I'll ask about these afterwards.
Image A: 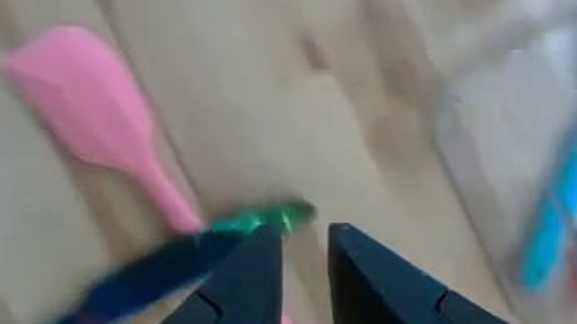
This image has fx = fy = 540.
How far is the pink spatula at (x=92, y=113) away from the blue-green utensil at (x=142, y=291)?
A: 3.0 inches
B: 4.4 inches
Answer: A
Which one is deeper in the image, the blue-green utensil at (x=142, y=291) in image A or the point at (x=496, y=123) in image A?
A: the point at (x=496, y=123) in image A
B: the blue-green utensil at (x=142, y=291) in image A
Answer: A
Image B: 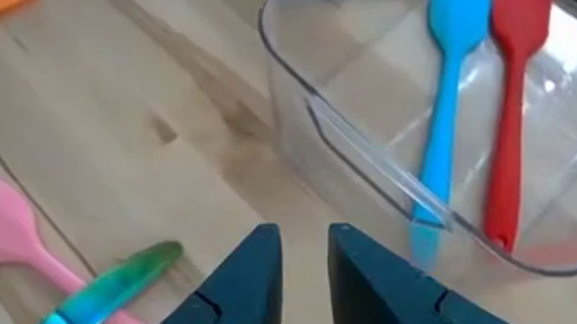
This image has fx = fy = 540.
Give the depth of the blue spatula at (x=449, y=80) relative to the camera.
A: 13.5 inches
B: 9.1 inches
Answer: A
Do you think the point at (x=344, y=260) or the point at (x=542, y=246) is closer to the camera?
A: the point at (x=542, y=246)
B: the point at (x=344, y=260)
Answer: B
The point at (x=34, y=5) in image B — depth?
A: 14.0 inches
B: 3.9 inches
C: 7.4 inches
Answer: A
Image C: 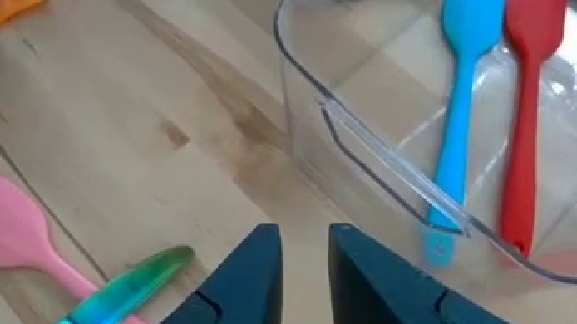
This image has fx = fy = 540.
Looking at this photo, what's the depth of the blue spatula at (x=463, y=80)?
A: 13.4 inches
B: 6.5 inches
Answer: A
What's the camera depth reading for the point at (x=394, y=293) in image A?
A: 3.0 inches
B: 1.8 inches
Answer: A
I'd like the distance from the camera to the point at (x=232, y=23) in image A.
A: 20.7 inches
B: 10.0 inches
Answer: B
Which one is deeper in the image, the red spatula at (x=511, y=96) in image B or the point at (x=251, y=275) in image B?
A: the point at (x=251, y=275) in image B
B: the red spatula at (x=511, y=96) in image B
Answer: B
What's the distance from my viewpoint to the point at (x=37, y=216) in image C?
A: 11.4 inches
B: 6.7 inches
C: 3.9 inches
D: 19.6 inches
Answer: A
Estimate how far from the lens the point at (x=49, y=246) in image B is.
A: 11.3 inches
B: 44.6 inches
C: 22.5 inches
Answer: A
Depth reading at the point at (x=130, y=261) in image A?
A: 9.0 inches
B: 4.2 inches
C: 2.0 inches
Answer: A
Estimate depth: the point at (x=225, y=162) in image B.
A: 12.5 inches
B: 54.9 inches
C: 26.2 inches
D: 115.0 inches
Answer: A
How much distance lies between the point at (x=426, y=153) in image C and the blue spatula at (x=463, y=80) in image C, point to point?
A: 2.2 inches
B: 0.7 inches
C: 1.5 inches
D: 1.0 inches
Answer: A
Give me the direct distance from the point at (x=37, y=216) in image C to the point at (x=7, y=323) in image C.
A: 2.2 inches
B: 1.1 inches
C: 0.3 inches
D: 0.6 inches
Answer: A
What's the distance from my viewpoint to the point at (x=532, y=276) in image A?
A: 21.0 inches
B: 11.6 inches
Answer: B
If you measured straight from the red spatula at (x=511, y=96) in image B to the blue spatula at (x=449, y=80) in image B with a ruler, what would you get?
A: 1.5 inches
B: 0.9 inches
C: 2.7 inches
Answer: A
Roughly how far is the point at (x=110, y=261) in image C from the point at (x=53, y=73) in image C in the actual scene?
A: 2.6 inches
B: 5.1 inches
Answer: B
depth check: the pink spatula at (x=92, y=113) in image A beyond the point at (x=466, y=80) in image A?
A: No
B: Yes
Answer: A
